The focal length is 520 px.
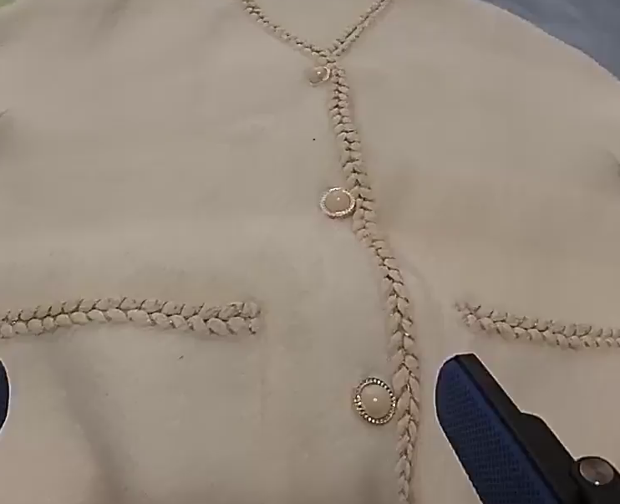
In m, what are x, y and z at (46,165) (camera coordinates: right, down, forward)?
(-0.175, -0.057, 0.308)

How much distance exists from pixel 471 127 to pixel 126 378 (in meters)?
0.302

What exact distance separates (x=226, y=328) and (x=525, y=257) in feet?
0.645

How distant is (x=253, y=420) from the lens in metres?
0.217

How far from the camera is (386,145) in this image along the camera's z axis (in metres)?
0.354

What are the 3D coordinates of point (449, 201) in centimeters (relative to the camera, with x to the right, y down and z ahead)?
(9.5, -3.3, 33.6)

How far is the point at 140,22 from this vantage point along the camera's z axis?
0.407 m

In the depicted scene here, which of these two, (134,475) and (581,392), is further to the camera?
(581,392)

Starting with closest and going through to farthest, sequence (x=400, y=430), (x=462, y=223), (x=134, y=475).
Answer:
(x=134, y=475), (x=400, y=430), (x=462, y=223)

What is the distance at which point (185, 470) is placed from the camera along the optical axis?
0.652ft

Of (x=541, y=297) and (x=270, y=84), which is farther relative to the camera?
(x=270, y=84)

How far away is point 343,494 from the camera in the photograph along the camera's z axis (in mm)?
204

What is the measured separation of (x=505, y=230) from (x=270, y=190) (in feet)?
0.520

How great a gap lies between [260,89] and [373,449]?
10.64 inches

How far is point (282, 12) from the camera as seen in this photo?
44.5 cm

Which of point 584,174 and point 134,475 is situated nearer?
point 134,475

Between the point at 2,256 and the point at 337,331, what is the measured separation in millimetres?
197

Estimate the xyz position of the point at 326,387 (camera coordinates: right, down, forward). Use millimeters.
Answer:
(9, 61, 229)

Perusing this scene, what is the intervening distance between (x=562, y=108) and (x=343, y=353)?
0.318 m

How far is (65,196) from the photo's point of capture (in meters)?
0.297

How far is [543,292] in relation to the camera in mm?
293

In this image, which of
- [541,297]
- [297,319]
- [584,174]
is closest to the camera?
[297,319]

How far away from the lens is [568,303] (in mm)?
288
